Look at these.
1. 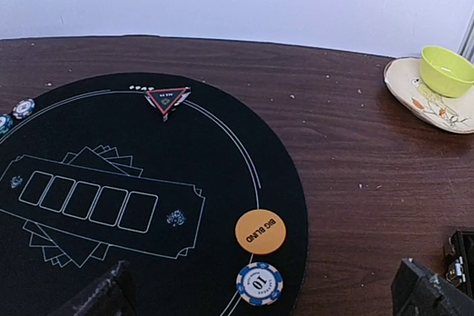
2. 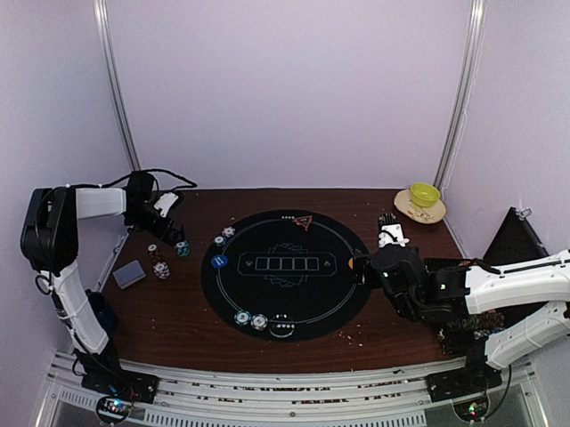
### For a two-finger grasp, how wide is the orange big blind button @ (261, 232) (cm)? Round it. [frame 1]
5 centimetres

